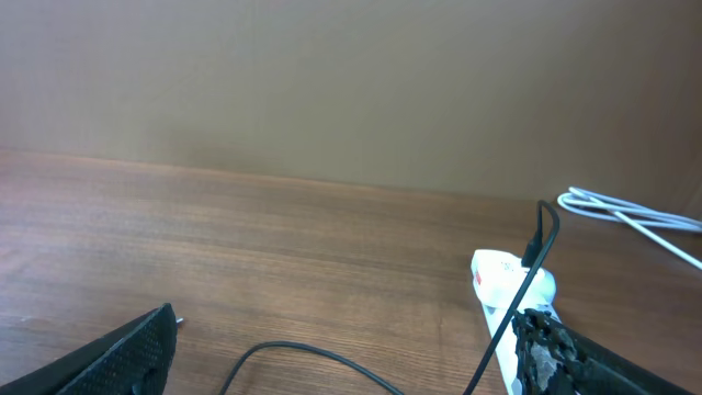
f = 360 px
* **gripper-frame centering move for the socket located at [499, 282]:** right: 14.1 cm, down: 14.0 cm
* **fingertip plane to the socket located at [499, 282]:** 19.7 cm
